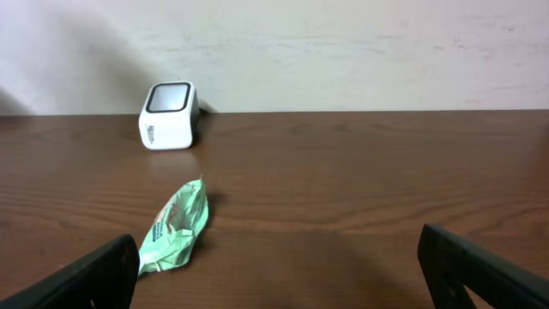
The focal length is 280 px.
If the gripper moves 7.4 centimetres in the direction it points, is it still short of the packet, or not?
yes
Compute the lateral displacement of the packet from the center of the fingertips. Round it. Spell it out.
left by nine centimetres
